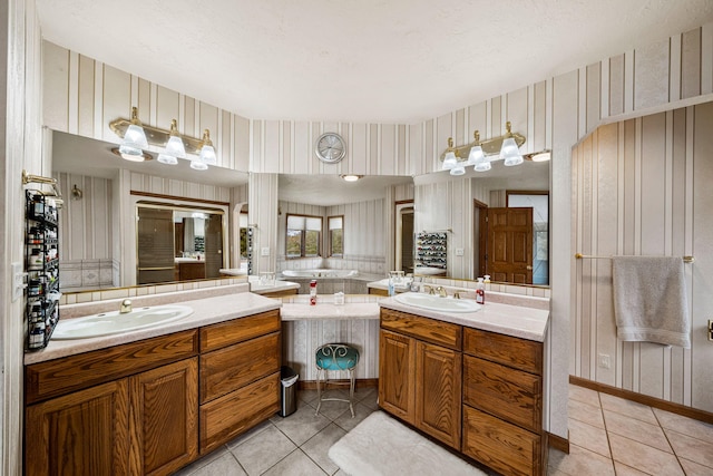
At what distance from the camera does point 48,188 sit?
1.39 metres

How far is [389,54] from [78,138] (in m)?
1.97

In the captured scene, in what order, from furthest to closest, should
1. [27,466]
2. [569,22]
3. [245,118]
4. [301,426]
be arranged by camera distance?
1. [245,118]
2. [301,426]
3. [569,22]
4. [27,466]

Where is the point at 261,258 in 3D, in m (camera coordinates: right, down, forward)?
(-0.87, 0.18, 2.34)

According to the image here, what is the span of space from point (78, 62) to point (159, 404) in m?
2.05

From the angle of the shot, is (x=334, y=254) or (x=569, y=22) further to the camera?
(x=334, y=254)

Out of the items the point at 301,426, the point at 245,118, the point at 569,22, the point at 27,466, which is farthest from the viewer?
the point at 245,118

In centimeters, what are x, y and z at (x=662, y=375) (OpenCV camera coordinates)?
(245, 110, 205)

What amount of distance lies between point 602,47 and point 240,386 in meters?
3.02

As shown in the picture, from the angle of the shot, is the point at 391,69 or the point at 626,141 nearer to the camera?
the point at 391,69

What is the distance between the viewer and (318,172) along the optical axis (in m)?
2.37

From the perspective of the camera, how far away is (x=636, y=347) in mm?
2152

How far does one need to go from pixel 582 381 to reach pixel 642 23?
9.00 ft

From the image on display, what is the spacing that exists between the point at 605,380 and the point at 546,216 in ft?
5.76

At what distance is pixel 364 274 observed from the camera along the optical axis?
244 centimetres

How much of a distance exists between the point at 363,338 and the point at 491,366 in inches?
47.5

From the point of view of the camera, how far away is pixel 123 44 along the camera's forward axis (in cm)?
148

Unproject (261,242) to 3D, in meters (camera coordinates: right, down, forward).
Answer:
(-0.87, 0.04, 2.33)

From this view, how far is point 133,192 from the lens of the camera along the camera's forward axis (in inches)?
69.1

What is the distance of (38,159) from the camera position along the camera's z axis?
136 cm

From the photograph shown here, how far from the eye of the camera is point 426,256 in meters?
2.34

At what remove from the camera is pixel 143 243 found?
180cm

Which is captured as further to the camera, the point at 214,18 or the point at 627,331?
the point at 627,331
